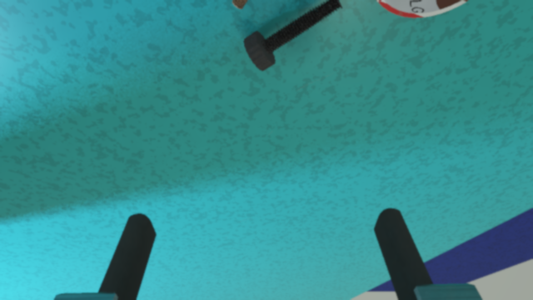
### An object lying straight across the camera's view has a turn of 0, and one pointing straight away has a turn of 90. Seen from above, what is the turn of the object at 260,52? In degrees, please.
around 34 deg

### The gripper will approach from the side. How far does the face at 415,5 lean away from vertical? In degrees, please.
around 17 deg

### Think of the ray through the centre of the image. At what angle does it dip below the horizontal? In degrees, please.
around 38 deg

